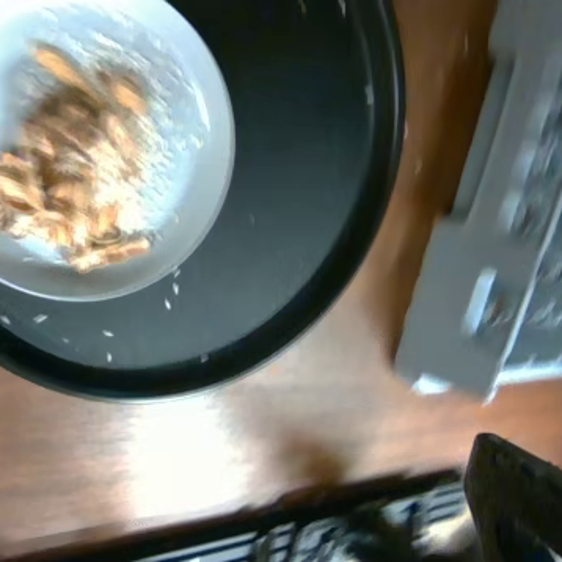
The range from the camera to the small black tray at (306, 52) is 362 mm.
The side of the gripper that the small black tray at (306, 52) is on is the right.
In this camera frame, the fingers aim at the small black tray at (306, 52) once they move up.
